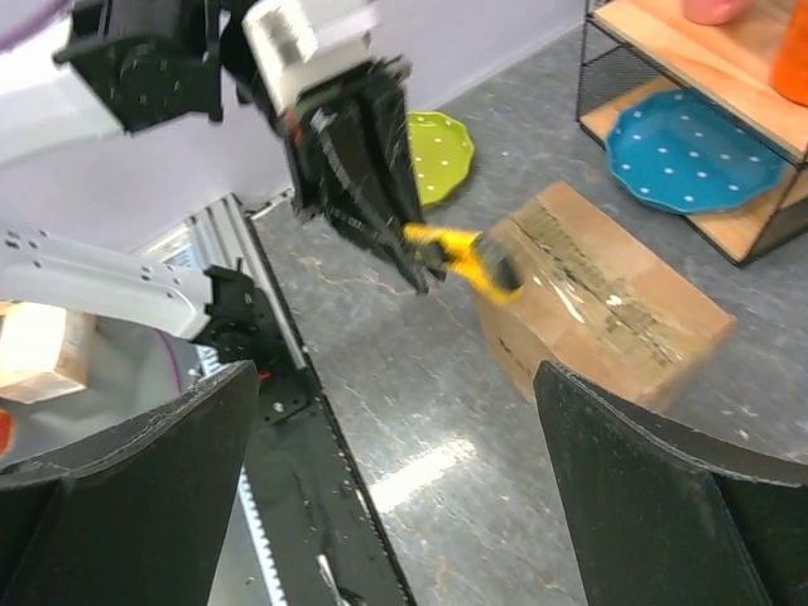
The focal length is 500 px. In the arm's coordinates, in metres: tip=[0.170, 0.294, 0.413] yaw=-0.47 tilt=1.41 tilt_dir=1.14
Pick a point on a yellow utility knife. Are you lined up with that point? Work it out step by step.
Yellow utility knife: at (472, 255)
Going straight down, the gripper lands at: (502, 527)
Error right in the image ≈ 0.023 m (measured in the arm's xy plane; from this camera angle, the point appears left of the landing spot)
Error up in the image ≈ 0.081 m
Image right, in the arm's axes = (cos(yaw), sin(yaw)) = (cos(-0.47), sin(-0.47)) = (0.892, -0.453)
Image up, in the arm's axes = (-sin(yaw), cos(yaw)) = (0.453, 0.892)
Move = error right × image right + error up × image up = 0.023 × (0.892, -0.453) + 0.081 × (0.453, 0.892) = (0.057, 0.062) m
Target = tip + move = (0.170, 0.294) + (0.057, 0.062) = (0.227, 0.356) m
Distance to move = √(0.057² + 0.062²) = 0.084 m
Lined up (within 0.02 m)? 0.084 ≥ 0.02, so no
